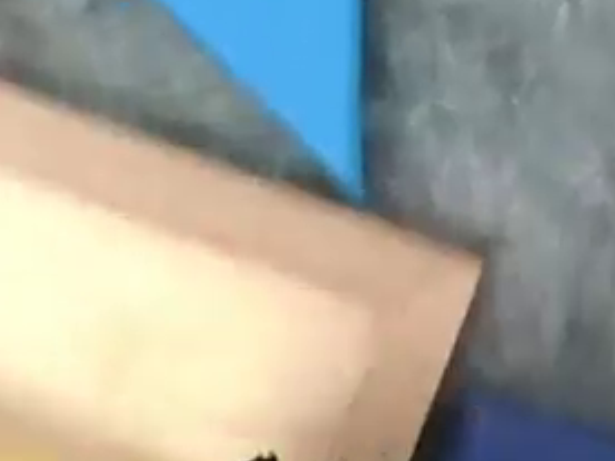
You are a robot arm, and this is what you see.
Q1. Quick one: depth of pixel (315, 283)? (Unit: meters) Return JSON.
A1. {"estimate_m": 0.124}

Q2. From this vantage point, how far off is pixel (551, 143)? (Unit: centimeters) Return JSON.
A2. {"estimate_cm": 13.0}

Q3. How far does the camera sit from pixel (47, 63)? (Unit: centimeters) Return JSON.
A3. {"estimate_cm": 13.0}

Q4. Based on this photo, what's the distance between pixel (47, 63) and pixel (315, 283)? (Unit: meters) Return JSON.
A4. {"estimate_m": 0.043}

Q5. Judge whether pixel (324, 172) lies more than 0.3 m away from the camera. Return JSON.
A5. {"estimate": false}

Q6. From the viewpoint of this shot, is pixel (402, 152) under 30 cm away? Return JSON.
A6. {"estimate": true}

